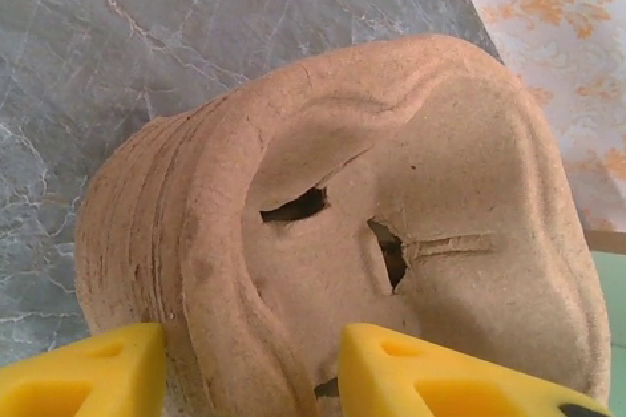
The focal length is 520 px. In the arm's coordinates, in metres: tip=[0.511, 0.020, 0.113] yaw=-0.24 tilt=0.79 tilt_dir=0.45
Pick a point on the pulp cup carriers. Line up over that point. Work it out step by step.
Pulp cup carriers: at (358, 207)
Spot straight below the gripper: (251, 348)
Gap right in the image ≈ 0.048 m
Gap up in the image ≈ 0.022 m
Image right, in the arm's axes = (cos(yaw), sin(yaw)) = (cos(-0.24), sin(-0.24)) = (0.971, -0.238)
Image up, in the arm's axes = (-sin(yaw), cos(yaw)) = (0.238, 0.971)
Move = gap right * image right + gap up * image up = 0.048 * (0.971, -0.238) + 0.022 * (0.238, 0.971) = (0.052, 0.010) m
Goal = tip + move = (0.511, 0.020) + (0.052, 0.010) = (0.563, 0.030) m
Length of the move = sqrt(0.052^2 + 0.010^2) = 0.053 m
Lined up already (within 0.02 m)? 0.053 >= 0.02, so no
